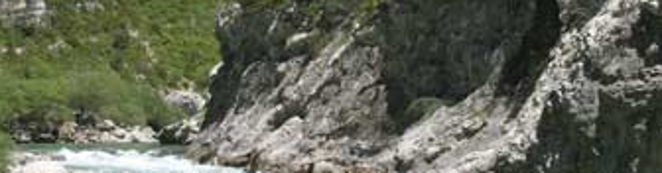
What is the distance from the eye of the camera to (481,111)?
110 ft

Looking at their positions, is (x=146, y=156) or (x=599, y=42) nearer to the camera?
(x=599, y=42)

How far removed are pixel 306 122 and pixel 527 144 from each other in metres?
23.7

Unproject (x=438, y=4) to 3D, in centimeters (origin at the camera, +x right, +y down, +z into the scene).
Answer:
(366, -279, 4006)

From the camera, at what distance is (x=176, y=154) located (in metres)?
66.5

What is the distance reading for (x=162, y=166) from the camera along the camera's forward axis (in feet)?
174

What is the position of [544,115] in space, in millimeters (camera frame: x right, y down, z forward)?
(4147, 557, 22762)

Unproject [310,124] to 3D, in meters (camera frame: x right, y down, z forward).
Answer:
(-0.82, 1.52, 46.06)

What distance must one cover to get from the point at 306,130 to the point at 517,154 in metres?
22.9

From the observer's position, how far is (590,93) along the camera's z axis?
21412 mm

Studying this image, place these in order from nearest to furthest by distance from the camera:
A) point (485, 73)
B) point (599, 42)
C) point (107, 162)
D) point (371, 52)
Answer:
1. point (599, 42)
2. point (485, 73)
3. point (371, 52)
4. point (107, 162)

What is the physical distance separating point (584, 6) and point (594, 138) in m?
6.80

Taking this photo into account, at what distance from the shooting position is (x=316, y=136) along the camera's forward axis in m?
44.7

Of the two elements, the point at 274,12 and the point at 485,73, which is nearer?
the point at 485,73

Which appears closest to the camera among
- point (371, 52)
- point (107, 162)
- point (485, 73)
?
point (485, 73)

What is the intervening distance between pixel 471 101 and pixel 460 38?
4.80 m

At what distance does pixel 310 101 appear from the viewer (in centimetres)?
4753

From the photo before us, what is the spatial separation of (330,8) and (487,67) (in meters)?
16.6

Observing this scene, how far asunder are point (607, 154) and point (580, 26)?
6.10m

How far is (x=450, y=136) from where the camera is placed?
111 feet

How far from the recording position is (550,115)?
22.5 metres

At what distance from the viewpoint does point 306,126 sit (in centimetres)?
4628

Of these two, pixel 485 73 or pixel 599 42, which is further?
pixel 485 73
